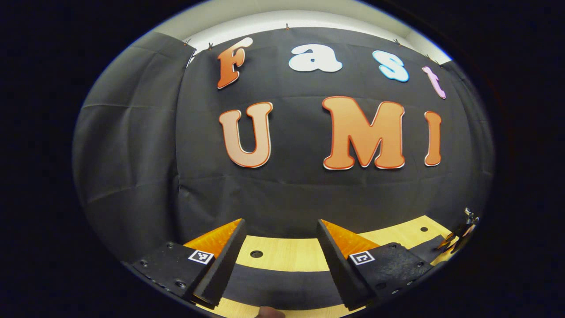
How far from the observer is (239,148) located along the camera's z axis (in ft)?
1.954

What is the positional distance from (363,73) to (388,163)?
0.456m

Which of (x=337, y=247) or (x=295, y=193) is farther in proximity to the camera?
(x=295, y=193)

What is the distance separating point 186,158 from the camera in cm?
62.0

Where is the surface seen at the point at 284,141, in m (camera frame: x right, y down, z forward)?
(0.011, -0.091, 0.544)

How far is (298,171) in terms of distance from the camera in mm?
552

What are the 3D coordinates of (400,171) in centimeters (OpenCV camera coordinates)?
(51.3, 4.6, 45.4)

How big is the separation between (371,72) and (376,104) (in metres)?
0.190

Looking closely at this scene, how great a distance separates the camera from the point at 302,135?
525mm

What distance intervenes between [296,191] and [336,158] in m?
0.220

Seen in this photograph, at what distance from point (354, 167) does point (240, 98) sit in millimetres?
589

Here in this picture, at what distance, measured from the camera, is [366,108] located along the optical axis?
44.6 centimetres

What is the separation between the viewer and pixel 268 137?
1.819 feet

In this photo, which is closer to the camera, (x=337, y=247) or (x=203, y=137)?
(x=337, y=247)

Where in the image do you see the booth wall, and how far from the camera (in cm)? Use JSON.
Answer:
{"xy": [282, 185], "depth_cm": 57.6}

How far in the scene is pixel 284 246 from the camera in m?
0.549

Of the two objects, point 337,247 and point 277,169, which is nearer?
point 337,247

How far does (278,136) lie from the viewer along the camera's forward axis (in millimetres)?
546
